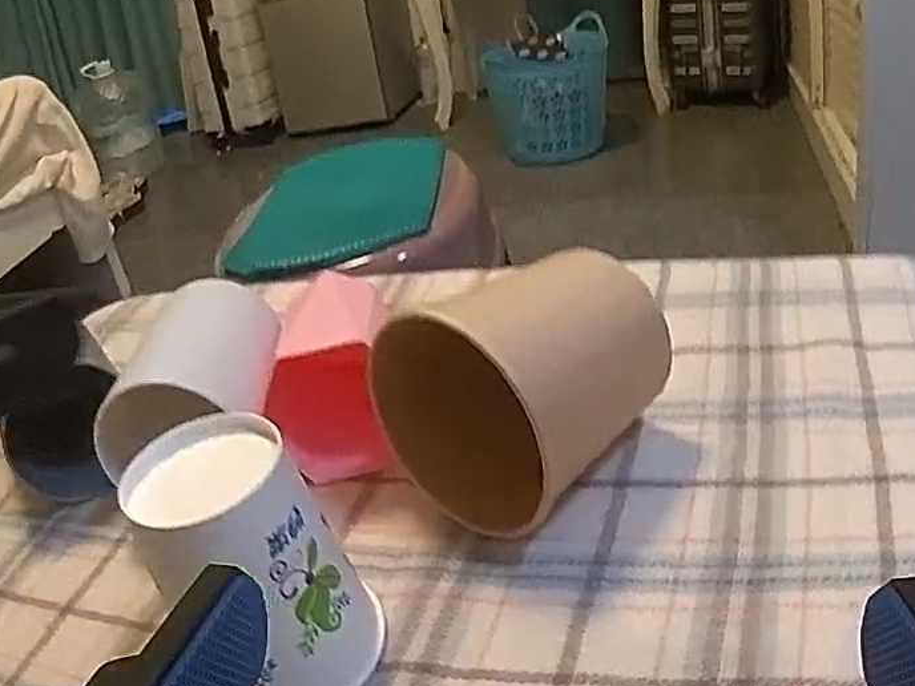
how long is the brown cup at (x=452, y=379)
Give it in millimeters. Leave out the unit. 114
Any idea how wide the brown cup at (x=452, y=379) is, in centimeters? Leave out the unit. 7.7
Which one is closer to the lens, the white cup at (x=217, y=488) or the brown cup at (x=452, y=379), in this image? white cup
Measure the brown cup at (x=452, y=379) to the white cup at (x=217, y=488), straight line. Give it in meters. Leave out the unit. 0.131
